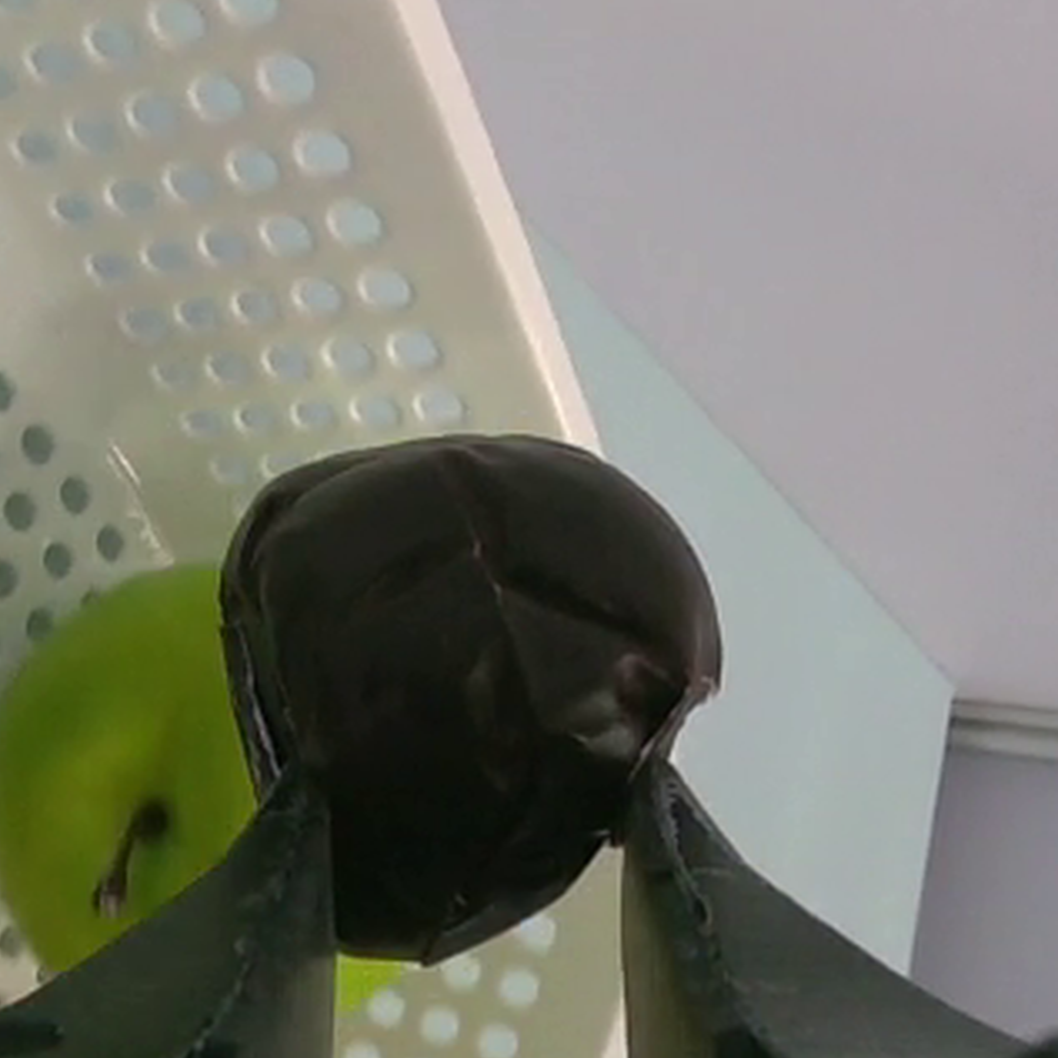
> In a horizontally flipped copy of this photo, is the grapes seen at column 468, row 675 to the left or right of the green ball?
Left
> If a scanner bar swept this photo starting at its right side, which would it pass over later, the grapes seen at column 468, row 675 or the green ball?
The green ball
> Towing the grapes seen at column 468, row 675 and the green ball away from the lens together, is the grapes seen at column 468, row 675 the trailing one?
Yes
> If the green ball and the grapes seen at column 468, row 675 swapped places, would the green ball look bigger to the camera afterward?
Yes
